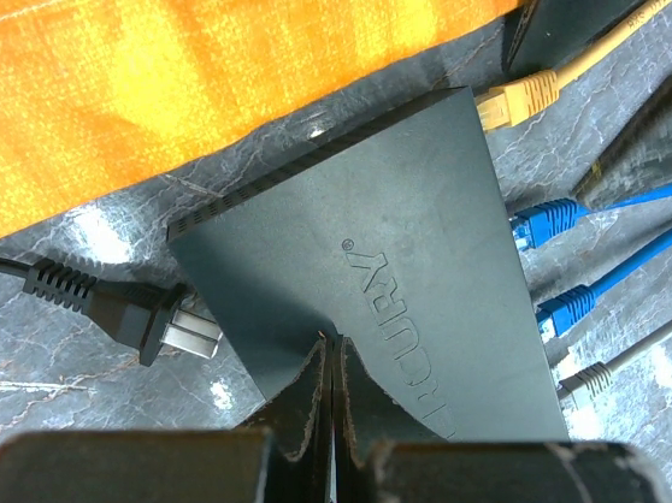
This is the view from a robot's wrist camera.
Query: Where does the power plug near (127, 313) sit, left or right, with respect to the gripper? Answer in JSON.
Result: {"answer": "left"}
